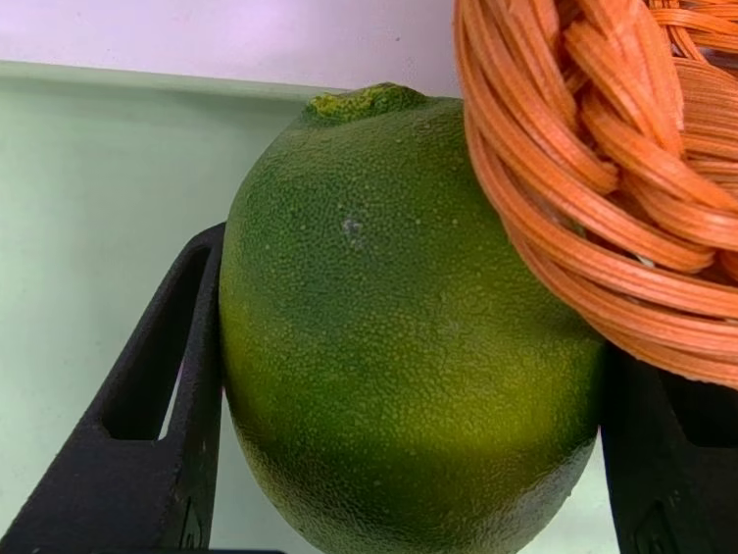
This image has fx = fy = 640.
Input: Along the viewing direction, how far away is the surface at 380,485?
A: 8.5 cm
B: 16.3 cm
Output: A
Input: Along the viewing direction, how far away is the surface at 395,179?
A: 8.5 cm
B: 4.0 cm
Output: A
Input: Along the viewing direction, how far away is the surface at 565,231?
A: 10.8 cm
B: 6.0 cm
Output: B
Input: Along the viewing direction, how far away is the surface at 477,427?
A: 4.1 cm
B: 2.0 cm
C: 8.3 cm
D: 16.6 cm
Output: C
Input: Along the viewing direction, how far away is the surface at 659,411?
A: 74.9 cm
B: 8.5 cm
C: 36.3 cm
D: 17.6 cm
Output: B
Input: Along the viewing direction, how far away is the surface at 265,476?
A: 5.3 cm
B: 2.8 cm
C: 9.7 cm
D: 1.5 cm
Output: C
